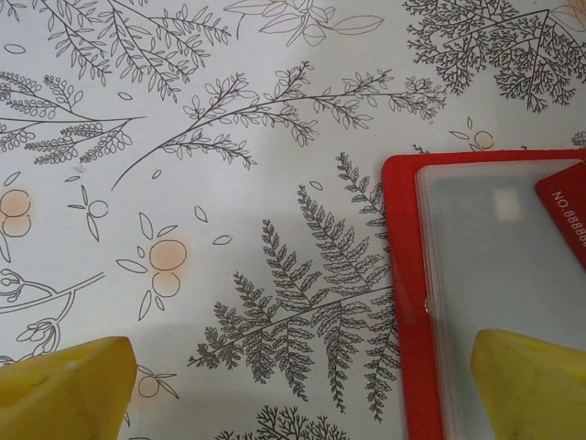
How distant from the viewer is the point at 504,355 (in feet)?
0.27

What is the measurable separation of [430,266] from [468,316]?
0.02 m

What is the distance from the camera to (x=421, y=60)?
0.14m

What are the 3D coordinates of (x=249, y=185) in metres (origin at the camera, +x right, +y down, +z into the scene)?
(-0.017, -0.013, 0.130)

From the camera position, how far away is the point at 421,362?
118mm

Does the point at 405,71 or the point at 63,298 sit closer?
the point at 63,298

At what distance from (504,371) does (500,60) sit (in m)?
0.12

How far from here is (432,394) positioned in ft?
0.38

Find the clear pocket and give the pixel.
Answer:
(485, 266)

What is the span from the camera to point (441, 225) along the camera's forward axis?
129mm

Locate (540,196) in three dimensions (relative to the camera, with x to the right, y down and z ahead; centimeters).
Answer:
(8.9, -0.9, 12.9)

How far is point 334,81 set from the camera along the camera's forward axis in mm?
139

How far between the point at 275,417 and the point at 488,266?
0.09 m

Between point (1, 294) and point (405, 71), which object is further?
point (405, 71)

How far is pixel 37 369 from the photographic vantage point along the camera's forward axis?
0.07 meters

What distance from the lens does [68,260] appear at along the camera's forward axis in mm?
123

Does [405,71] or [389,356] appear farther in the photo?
[405,71]

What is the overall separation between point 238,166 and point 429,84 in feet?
0.27
